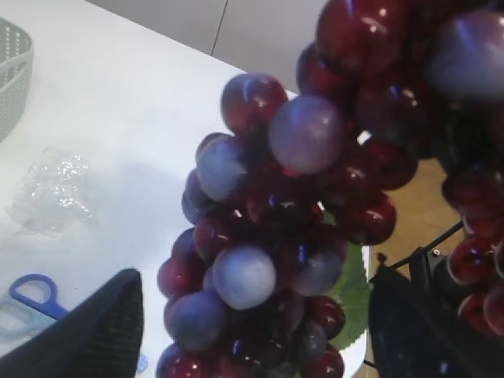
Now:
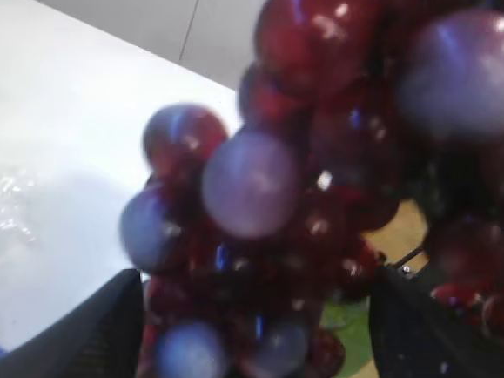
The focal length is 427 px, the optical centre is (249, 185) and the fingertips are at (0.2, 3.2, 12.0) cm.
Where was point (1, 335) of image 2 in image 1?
[65, 298]
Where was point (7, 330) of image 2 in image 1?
[70, 294]
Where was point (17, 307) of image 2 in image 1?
[78, 276]
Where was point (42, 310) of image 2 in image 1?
[99, 278]
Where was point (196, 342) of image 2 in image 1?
[253, 259]
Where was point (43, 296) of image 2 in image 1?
[101, 267]
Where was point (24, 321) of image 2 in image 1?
[84, 288]
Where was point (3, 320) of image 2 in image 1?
[66, 286]
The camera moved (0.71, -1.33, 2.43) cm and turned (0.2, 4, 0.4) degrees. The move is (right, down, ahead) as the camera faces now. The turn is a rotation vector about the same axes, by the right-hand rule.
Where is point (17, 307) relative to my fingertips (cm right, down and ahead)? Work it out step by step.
Match in image 1: (78, 276)
Lens distortion: small
Corrected for the turn = (78, 276) rotated by (-0.2, -4, -0.4) degrees = (43, 282)
Shift in x = 43 - 17 = 26 px
Pixels from centre = 43 - 249 = -206 px
Depth = (focal length * move right - pixels from centre * move ahead) / shift = (427 * 0.71 - (-206) * 2.43) / 26 = (303.17 - (-500.58)) / 26 = 803.75 / 26 = 30.9 cm
Right of the camera: about -16.6 cm
Down from the camera: about 8.8 cm
From the fingertips = (right, down, depth) - fingertips = (-16.6, 8.8, 30.9) - (0.2, 3.2, 12.0) = (-16.8, 5.6, 18.9) cm
Between the fingers? no
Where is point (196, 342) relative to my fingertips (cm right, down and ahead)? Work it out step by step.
Match in image 1: (253, 259)
Lens distortion: small
Corrected for the turn = (253, 259) rotated by (-0.2, -4, -0.4) degrees = (224, 261)
Shift in y = 261 - 342 = -81 px
Pixels from centre = 261 - 185 = 76 px
Depth = (focal length * move down - pixels from centre * move ahead) / shift = (427 * (-1.33) - 76 * 2.43) / (-81) = (-567.91 - 184.68) / (-81) = -752.59 / (-81) = 9.3 cm
Right of the camera = (x - centre x) * depth / focal length = (196 - 249) * 9.3 / 427 = -1.2 cm
Down from the camera = (y - centre y) * depth / focal length = (342 - 185) * 9.3 / 427 = 3.4 cm
From the fingertips = (right, down, depth) - fingertips = (-1.2, 3.4, 9.3) - (0.2, 3.2, 12.0) = (-1.4, 0.2, -2.7) cm
Between the fingers? maybe
